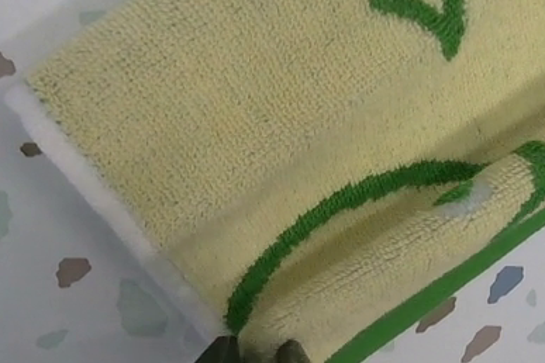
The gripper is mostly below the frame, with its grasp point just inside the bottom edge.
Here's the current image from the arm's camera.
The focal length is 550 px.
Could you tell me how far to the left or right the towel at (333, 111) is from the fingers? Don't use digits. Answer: right by two centimetres
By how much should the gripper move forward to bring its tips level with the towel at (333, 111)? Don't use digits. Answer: four centimetres
